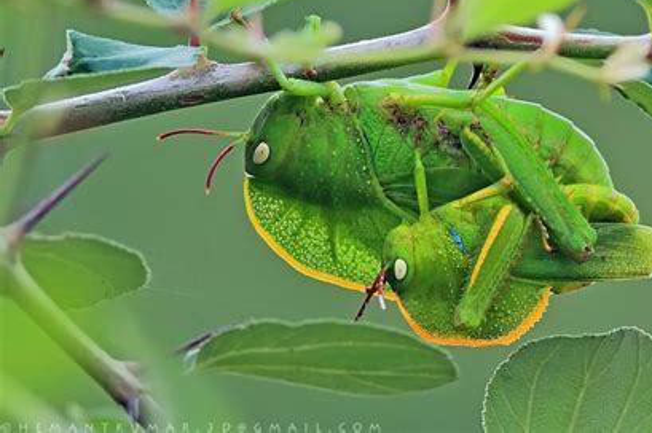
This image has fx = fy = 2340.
Measured end to end, the green leaf located at (329, 357) is approximately 3 centimeters.
The estimated depth of the green leaf located at (329, 357) from the camera is 27 centimeters.
The 3D distance between the thorn on branch located at (48, 204) and the green leaf located at (329, 357) comes to 4 centimeters.
